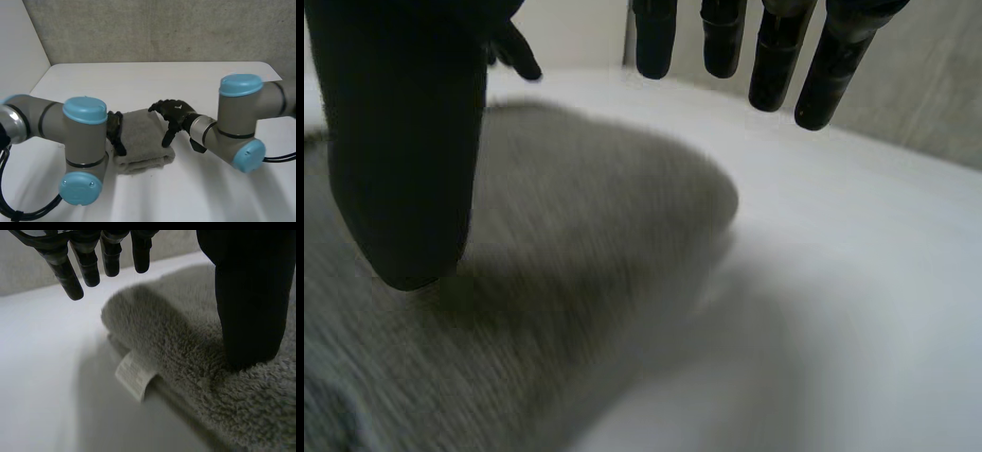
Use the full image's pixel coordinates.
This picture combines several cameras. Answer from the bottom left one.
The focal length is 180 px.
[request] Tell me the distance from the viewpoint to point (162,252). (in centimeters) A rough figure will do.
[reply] About 66 cm.
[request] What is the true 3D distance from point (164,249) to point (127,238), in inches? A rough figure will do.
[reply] About 5 in.
